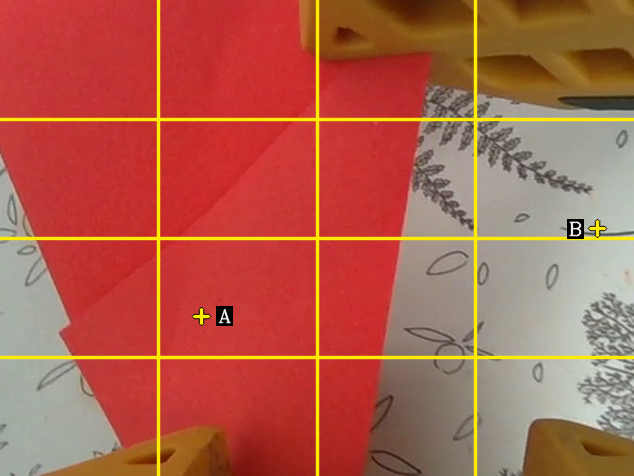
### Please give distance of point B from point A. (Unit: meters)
0.089m

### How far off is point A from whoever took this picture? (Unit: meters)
0.108m

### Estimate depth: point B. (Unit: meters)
0.131m

